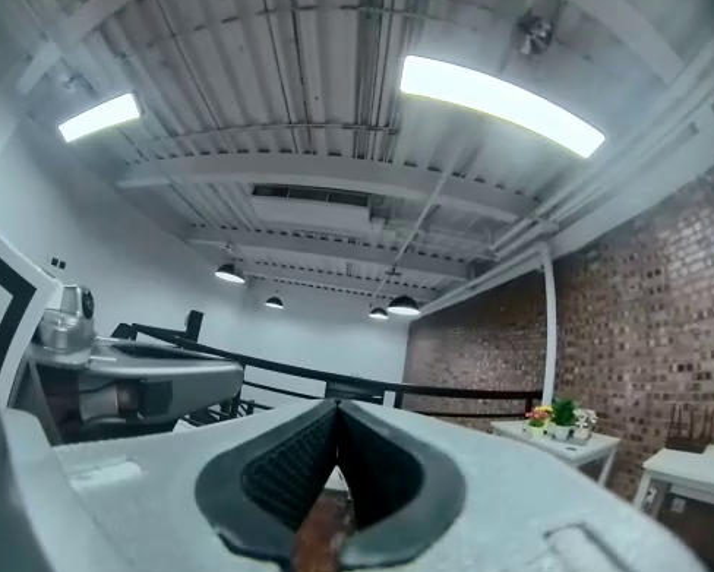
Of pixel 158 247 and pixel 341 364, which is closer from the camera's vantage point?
pixel 158 247

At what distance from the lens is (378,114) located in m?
1.540

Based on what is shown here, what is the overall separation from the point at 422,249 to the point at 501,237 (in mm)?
1526

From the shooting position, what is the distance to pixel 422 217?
7.030 feet

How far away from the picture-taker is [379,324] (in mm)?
5387

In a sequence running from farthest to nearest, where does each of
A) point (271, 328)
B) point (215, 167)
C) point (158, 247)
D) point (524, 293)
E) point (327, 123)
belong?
point (271, 328) → point (158, 247) → point (524, 293) → point (215, 167) → point (327, 123)

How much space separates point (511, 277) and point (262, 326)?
5.137m

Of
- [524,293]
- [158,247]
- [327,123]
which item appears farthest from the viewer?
[158,247]

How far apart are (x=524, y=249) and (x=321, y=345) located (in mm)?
4439

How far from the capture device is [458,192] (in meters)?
1.983

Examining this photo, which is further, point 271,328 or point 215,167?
point 271,328

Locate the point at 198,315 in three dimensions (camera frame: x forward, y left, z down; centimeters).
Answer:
(289.3, 242.7, 44.5)

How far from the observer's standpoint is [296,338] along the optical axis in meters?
5.108

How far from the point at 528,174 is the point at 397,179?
1.342 metres

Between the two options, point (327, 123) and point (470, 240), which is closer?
point (327, 123)

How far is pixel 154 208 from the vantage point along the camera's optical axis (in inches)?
110.10

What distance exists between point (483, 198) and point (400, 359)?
4.211m

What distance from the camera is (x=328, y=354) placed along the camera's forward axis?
5.114m

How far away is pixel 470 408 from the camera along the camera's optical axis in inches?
120.90

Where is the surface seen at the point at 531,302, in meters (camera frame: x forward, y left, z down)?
(2.325, -2.123, 0.183)

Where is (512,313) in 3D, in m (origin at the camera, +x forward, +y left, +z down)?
(2.651, -2.092, 0.360)

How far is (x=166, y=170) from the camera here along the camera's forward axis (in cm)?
191.5

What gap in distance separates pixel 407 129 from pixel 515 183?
50.32 inches
